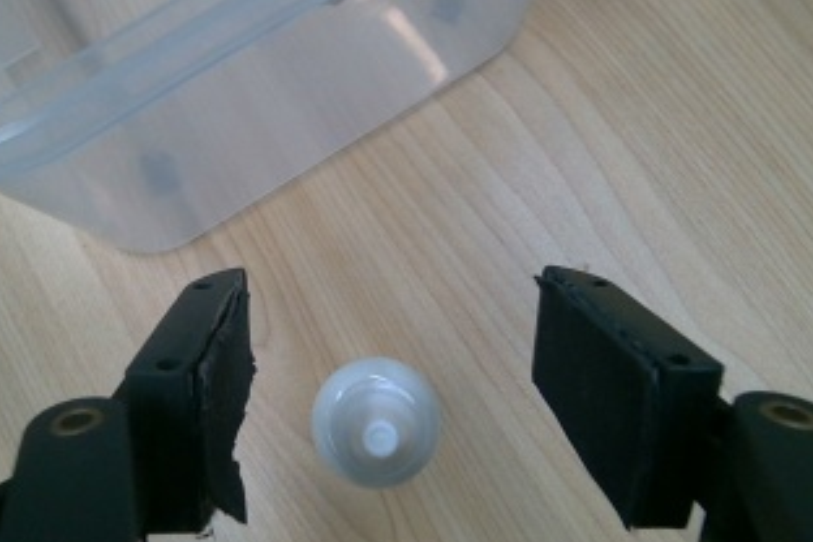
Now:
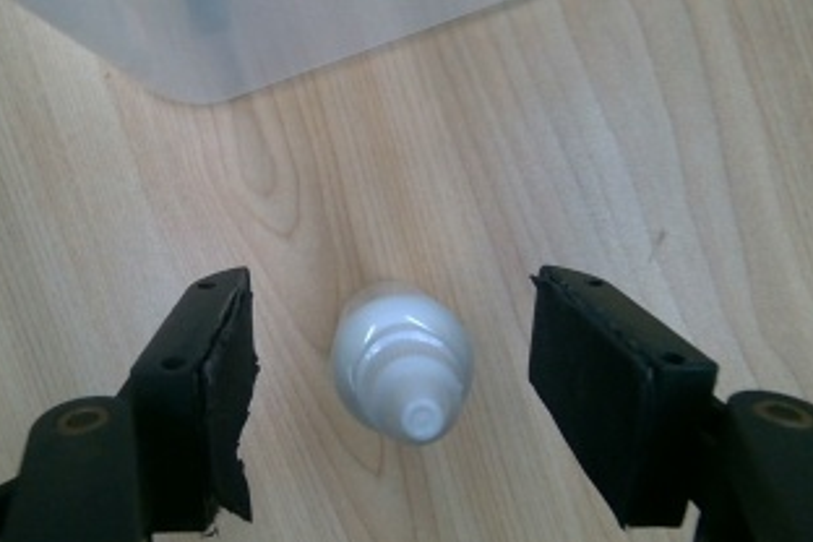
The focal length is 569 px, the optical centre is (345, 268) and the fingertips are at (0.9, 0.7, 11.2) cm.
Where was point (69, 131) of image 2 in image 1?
[58, 299]
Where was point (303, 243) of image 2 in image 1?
[278, 348]
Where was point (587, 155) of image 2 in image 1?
[501, 216]
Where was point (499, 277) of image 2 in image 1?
[456, 338]
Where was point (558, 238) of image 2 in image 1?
[499, 291]
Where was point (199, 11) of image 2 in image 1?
[153, 177]
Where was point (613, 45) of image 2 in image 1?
[496, 128]
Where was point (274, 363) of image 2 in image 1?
[273, 462]
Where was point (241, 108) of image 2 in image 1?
[201, 246]
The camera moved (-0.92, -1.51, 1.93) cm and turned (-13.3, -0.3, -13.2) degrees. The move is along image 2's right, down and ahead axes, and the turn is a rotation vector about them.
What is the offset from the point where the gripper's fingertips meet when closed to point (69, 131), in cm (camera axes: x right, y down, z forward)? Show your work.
Match in image 1: (58, 299)
Lens distortion: small
With the camera's turn undone = (58, 299) rotated by (13.3, 0.3, 13.2) degrees = (70, 99)
Disparity in y = 99 - 131 = -32 px
Pixels from centre = 99 - 268 = -169 px
Depth = (focal length * move down - pixels from centre * move ahead) / disparity = (569 * (-1.51) - (-169) * 1.93) / (-32) = (-859.19 - (-326.17)) / (-32) = -533.02 / (-32) = 16.7 cm
Right of the camera = (x - centre x) * depth / focal length = (69 - 345) * 16.7 / 569 = -8.1 cm
Down from the camera = (y - centre y) * depth / focal length = (131 - 268) * 16.7 / 569 = -4.0 cm
From the fingertips = (right, down, depth) - fingertips = (-8.1, -4.0, 16.7) - (0.9, 0.7, 11.2) = (-9.0, -4.7, 5.5) cm
Is that point where the fingertips would close? no
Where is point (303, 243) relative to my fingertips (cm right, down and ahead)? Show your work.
Match in image 1: (278, 348)
Lens distortion: small
With the camera's turn undone = (278, 348) rotated by (13.3, 0.3, 13.2) degrees = (280, 199)
Disparity in y = 199 - 243 = -44 px
Pixels from centre = 199 - 268 = -69 px
Depth = (focal length * move down - pixels from centre * move ahead) / disparity = (569 * (-1.51) - (-69) * 1.93) / (-44) = (-859.19 - (-133.17)) / (-44) = -726.02 / (-44) = 16.5 cm
Right of the camera = (x - centre x) * depth / focal length = (303 - 345) * 16.5 / 569 = -1.2 cm
Down from the camera = (y - centre y) * depth / focal length = (243 - 268) * 16.5 / 569 = -0.7 cm
From the fingertips = (right, down, depth) - fingertips = (-1.2, -0.7, 16.5) - (0.9, 0.7, 11.2) = (-2.1, -1.4, 5.3) cm
Is that point where the fingertips would close? no
